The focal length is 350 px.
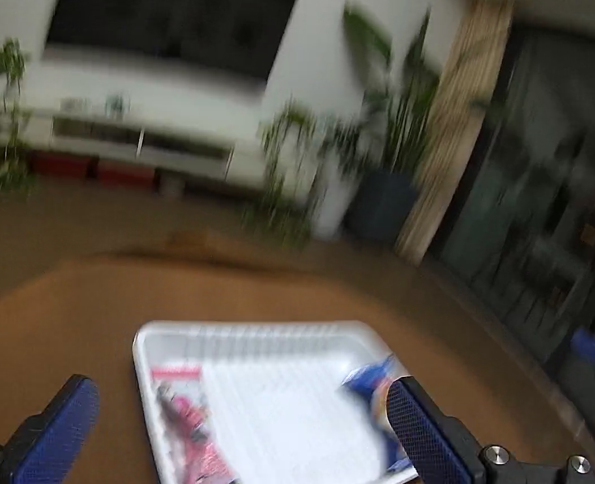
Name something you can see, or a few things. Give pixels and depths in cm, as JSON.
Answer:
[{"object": "shallow white ridged tray", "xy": [282, 333], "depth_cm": 38.4}, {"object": "pink packet", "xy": [197, 444], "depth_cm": 22.9}, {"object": "round brown tabletop", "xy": [38, 325], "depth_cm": 27.8}]

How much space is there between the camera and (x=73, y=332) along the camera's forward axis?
0.296 metres

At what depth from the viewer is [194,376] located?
0.994ft

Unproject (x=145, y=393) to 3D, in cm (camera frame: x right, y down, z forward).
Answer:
(-11.7, 11.8, 23.7)

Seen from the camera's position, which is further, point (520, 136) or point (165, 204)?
point (520, 136)

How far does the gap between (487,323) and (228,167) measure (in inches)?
83.33

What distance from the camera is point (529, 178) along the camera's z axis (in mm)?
2494

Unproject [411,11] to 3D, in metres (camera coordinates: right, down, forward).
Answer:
(0.945, -1.776, 2.163)

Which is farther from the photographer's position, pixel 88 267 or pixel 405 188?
pixel 405 188

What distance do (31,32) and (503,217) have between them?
3.571 m

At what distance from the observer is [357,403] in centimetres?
36.8

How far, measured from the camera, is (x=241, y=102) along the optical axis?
2.013 m

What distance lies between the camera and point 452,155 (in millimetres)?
2431

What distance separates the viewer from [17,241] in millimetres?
1045

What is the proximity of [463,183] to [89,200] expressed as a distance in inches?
106.91

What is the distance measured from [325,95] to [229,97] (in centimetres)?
64.5

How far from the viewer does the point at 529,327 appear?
2.333 meters

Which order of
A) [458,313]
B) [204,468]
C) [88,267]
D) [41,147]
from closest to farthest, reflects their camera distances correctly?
[204,468], [88,267], [41,147], [458,313]
